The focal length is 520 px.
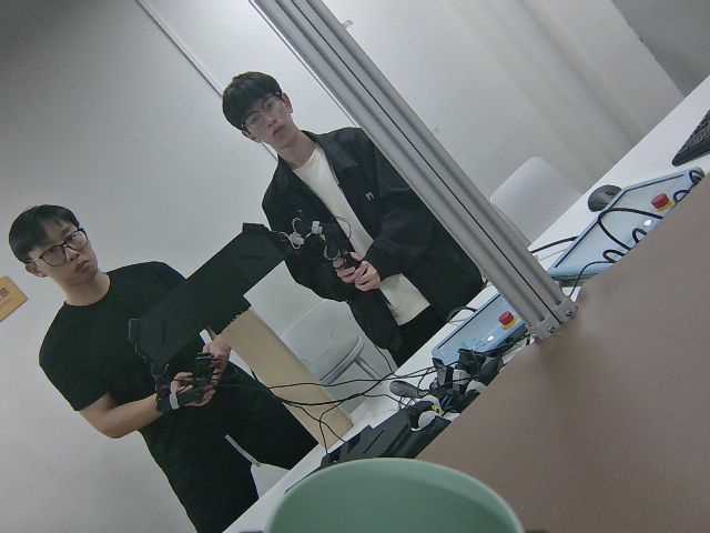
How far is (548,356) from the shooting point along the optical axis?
663 millimetres

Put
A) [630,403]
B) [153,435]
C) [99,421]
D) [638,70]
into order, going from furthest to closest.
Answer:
[638,70] > [153,435] > [99,421] > [630,403]

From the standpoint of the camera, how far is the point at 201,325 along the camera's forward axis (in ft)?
4.09

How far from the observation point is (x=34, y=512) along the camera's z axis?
93.65 inches

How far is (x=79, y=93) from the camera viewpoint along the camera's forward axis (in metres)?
2.43

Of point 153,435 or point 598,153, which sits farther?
point 598,153

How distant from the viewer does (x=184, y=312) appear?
4.066 feet

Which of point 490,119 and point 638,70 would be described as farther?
point 490,119

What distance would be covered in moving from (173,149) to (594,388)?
2.37m

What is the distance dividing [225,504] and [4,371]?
1.39 m

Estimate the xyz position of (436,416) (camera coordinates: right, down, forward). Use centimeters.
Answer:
(13.1, 24.0, 83.9)

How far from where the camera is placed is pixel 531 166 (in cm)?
234.0

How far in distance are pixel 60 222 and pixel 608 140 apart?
8.177 ft

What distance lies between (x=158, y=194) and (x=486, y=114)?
174.4 cm

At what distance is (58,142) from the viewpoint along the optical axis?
7.952ft

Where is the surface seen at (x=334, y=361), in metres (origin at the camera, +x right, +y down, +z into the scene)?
(-0.094, 0.408, 2.290)

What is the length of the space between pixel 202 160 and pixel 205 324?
1485 mm

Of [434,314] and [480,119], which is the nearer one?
[434,314]

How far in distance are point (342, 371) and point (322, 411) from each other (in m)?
0.96

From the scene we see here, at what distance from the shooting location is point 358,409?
1.35 metres

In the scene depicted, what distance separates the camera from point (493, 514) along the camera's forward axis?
186mm

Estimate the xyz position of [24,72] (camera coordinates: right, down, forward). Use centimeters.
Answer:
(-154.4, -91.8, 239.6)

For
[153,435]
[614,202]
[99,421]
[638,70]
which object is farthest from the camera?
[638,70]
